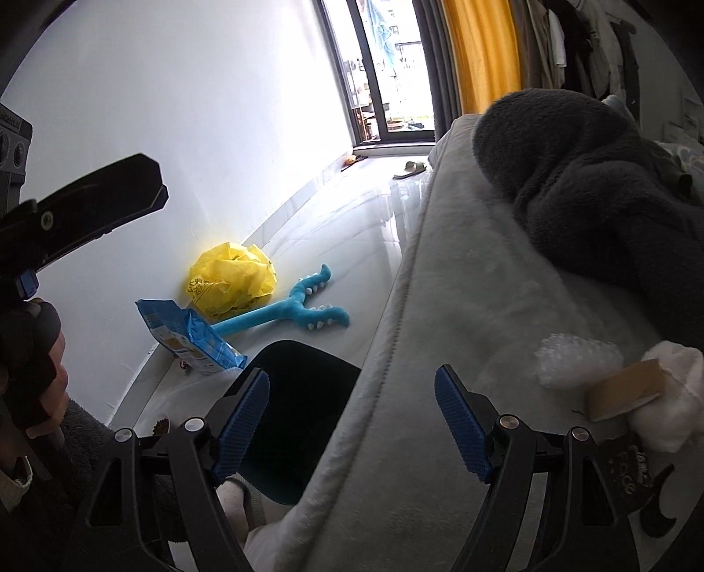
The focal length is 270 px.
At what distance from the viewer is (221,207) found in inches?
39.56

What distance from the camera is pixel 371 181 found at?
1565 mm

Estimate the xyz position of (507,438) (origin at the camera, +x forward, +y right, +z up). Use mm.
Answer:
(63, 47, -43)

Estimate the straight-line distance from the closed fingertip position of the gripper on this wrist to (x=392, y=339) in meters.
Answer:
0.09

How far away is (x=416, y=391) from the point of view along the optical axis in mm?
164

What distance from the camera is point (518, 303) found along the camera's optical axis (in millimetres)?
186

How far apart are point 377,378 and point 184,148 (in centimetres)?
107.6

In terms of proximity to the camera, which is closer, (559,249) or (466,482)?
(466,482)

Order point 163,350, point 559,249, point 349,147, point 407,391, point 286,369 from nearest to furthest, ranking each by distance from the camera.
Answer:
point 407,391, point 559,249, point 286,369, point 163,350, point 349,147

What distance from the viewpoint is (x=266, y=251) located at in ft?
4.04

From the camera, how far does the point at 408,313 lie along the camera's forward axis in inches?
8.65

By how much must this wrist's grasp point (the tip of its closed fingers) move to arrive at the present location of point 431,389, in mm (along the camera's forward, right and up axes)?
(31, 50, -23)

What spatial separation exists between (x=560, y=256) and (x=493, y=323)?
111 mm

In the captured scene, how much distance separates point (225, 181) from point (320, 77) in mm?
1217

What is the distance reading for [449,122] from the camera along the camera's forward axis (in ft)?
4.60

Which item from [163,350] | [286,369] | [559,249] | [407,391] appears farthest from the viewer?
[163,350]

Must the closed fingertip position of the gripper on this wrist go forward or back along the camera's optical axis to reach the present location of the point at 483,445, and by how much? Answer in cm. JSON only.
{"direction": "back", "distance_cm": 6.4}

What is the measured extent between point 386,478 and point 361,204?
4.485ft

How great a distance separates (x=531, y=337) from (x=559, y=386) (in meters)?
0.04

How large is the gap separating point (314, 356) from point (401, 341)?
0.23m

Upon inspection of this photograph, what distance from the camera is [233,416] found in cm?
7.8

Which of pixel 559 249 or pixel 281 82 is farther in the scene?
pixel 281 82

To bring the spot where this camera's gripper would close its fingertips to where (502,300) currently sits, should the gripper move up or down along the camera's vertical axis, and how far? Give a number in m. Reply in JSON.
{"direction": "up", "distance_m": 0.033}

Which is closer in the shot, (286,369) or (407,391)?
(407,391)

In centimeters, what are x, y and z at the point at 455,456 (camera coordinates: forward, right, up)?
(12.1, 5.7, -8.8)

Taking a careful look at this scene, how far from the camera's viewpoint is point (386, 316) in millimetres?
236

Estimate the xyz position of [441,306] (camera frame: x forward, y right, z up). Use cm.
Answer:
(20.8, 7.2, -0.8)
